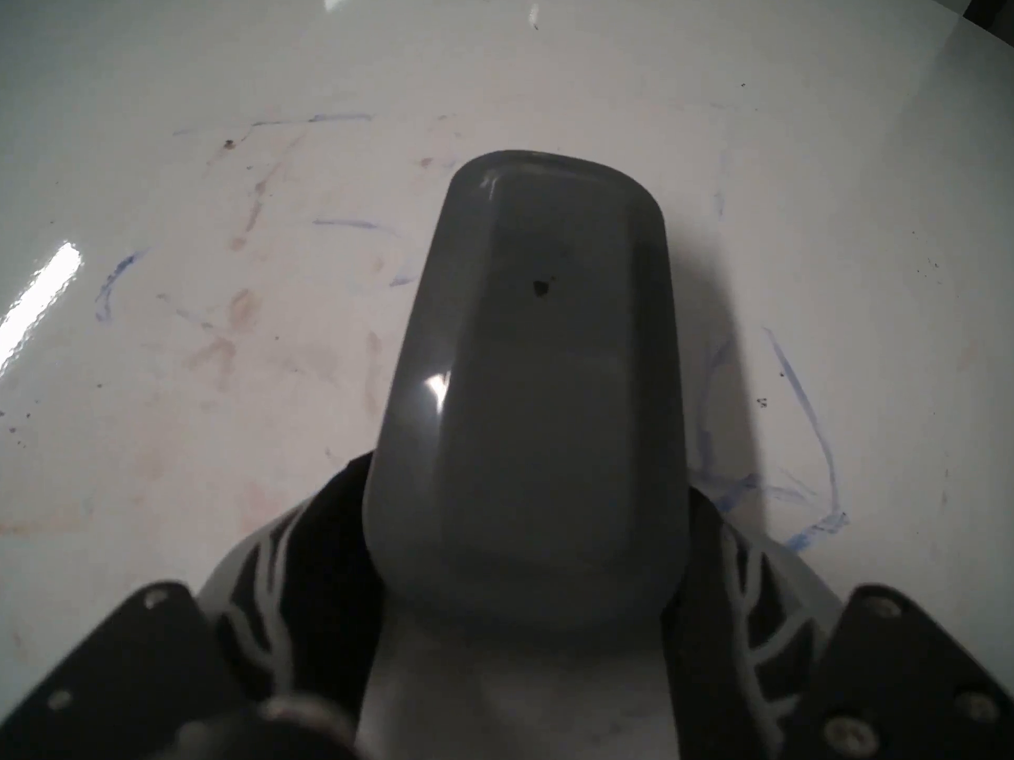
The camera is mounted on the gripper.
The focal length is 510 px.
how wide would u say the eraser @ x=529, y=370 is
Reply in plain English.
5.9 cm wide.
